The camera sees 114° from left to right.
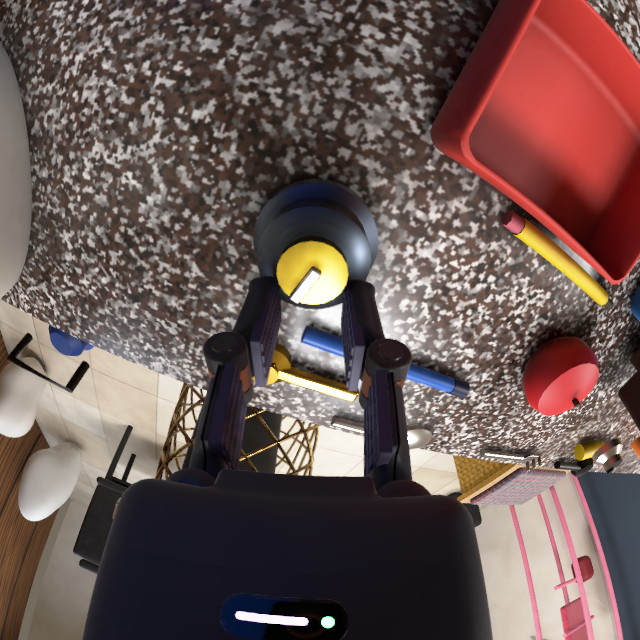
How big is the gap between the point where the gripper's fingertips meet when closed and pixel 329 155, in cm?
8.3

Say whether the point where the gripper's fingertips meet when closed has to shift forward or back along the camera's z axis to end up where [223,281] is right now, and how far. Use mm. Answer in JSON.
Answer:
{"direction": "forward", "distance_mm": 55}

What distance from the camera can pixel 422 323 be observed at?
0.673 ft

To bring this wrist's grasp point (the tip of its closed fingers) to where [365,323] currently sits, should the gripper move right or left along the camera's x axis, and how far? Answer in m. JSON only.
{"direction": "right", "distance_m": 0.020}

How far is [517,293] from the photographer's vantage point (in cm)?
18.8

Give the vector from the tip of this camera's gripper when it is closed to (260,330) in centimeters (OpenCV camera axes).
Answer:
(-1.6, 0.4, -2.6)

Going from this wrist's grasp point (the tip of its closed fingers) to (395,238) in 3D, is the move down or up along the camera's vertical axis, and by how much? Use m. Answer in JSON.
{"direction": "up", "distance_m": 0.045}

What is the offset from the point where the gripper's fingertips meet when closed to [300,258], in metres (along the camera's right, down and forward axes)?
(-0.004, -0.025, -0.007)

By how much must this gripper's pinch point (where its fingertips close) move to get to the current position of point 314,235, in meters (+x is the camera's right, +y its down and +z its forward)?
(0.002, -0.035, -0.007)

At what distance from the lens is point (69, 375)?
1.635 m

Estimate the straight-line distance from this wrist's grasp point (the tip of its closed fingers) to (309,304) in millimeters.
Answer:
18

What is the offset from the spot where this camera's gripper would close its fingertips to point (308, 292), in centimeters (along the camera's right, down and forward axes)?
(-0.1, -1.2, 0.3)

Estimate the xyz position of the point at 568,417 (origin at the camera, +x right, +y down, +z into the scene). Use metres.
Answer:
(0.280, 0.110, 0.276)

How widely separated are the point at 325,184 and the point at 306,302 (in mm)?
56

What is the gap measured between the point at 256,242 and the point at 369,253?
0.058m

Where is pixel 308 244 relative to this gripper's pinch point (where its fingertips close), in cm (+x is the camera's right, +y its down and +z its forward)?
(0.0, -3.0, -1.1)

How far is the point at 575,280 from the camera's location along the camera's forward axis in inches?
6.60

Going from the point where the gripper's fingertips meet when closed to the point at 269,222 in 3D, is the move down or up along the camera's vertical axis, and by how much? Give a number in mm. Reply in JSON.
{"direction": "up", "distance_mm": 44}

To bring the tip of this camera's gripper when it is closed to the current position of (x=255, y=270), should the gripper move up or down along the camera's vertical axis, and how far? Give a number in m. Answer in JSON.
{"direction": "up", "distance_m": 0.029}

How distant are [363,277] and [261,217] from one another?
5.8 cm
